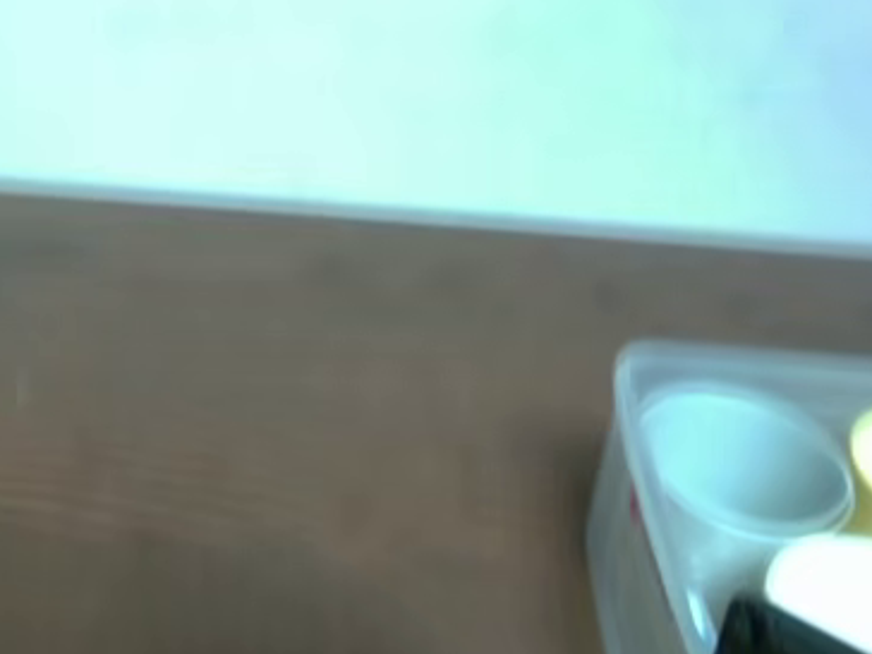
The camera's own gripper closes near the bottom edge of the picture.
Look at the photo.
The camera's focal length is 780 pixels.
how far ahead along the gripper direction is the container at <832, 386>
Answer in centimeters.
20.9 centimeters

What lateral offset separates the container at <832, 386> from the gripper's fingertips, in centimeters?
20.5 centimeters to the right

